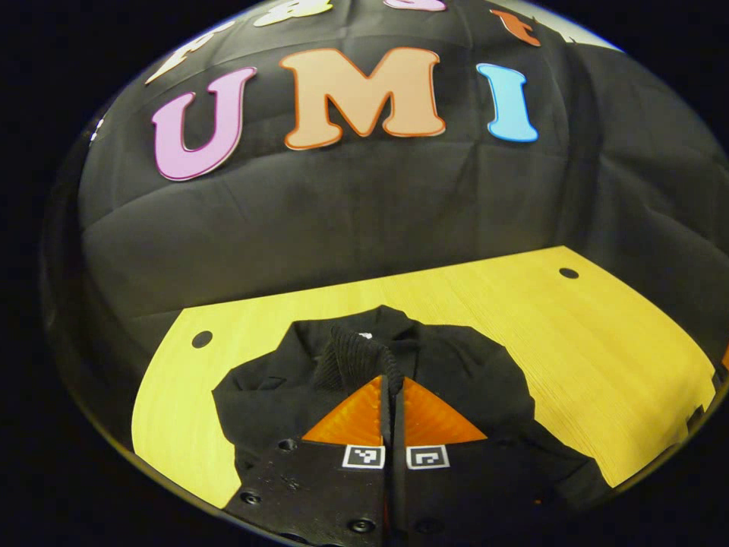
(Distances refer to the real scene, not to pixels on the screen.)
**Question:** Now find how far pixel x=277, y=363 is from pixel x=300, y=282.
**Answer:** 263 millimetres.

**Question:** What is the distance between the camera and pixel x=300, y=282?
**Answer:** 527 millimetres.

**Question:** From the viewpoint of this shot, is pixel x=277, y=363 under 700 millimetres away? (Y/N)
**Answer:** Y.

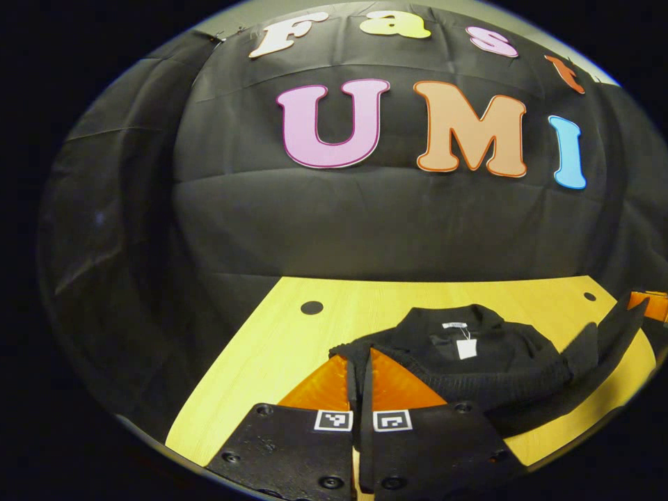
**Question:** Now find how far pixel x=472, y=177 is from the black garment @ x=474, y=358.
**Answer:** 462 millimetres.

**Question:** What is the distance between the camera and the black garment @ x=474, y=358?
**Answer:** 254 millimetres.

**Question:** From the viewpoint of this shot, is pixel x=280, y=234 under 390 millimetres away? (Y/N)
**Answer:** N.

